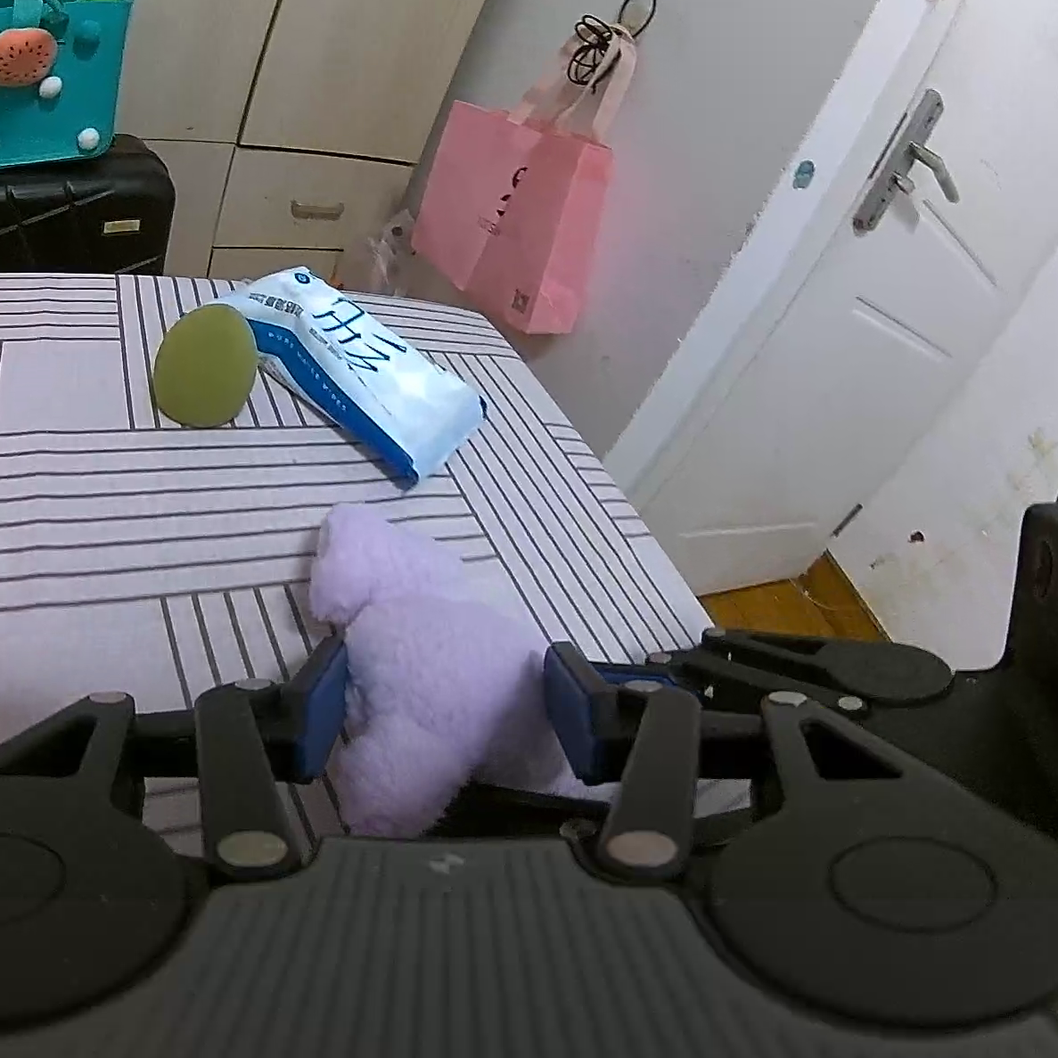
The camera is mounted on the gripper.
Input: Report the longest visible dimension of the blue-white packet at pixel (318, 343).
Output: about 0.115 m
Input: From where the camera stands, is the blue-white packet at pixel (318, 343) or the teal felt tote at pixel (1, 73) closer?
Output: the blue-white packet
